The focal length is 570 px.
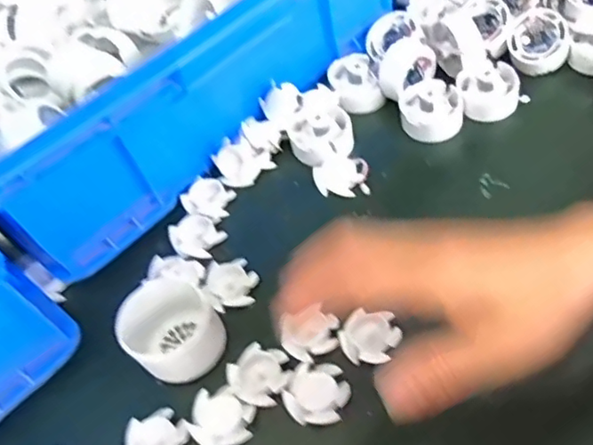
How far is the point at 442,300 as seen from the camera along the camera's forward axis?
241 mm

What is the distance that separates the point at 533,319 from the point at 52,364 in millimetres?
329

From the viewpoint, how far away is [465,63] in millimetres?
508

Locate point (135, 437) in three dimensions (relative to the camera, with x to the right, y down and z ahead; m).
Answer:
(-0.101, 0.138, 0.376)

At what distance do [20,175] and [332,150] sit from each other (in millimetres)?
229

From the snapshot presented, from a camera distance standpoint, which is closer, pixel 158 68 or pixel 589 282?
pixel 589 282

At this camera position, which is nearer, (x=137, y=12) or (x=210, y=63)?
(x=210, y=63)

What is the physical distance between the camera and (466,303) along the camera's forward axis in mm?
238

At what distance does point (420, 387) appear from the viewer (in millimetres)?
234

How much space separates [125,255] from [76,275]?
0.044 meters

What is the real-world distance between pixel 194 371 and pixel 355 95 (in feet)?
0.932

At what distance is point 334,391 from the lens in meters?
0.369

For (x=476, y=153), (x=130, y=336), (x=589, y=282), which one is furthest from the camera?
(x=476, y=153)

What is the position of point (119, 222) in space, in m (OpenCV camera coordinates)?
(-0.134, 0.002, 0.471)

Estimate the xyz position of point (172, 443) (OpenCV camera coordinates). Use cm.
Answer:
(-7.8, 14.4, 37.6)

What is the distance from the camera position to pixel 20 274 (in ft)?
1.547

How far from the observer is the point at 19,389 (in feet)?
1.342

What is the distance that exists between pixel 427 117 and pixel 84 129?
0.879 ft

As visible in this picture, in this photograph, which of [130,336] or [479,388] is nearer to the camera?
[479,388]

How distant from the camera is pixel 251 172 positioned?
1.642 ft

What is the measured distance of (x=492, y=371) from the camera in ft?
0.763

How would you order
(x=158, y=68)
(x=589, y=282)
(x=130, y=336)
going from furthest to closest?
(x=158, y=68) > (x=130, y=336) > (x=589, y=282)

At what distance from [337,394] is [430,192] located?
0.611ft
